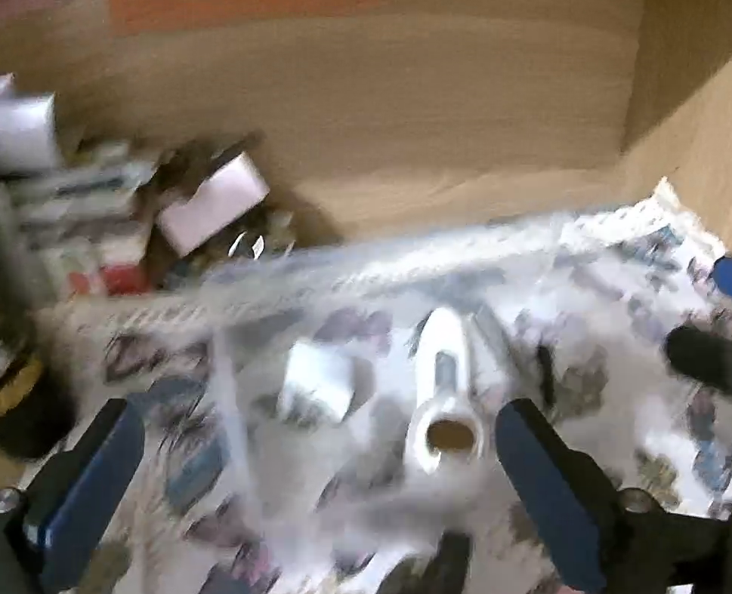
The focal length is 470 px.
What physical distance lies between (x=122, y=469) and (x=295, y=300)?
0.836ft

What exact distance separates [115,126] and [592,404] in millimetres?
396

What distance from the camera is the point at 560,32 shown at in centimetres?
37.5

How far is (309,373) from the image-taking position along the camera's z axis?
0.25 meters

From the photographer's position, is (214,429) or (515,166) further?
(515,166)

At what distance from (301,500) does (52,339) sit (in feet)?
0.60

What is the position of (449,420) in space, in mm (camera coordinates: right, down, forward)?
(42, 61, 224)

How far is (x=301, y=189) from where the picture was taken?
393mm

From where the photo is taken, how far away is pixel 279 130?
13.93 inches

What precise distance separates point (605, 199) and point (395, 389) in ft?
1.36

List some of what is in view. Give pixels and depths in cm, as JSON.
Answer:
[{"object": "box", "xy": [396, 264], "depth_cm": 37.1}]

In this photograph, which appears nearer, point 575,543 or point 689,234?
point 575,543

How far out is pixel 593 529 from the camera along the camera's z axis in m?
0.07

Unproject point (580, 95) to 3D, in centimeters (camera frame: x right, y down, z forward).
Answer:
(23.4, -21.0, 42.6)

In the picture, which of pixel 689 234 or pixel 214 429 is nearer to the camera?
pixel 214 429

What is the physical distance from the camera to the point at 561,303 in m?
0.35

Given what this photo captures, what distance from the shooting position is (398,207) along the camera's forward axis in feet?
1.44

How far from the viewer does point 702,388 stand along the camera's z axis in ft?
0.92
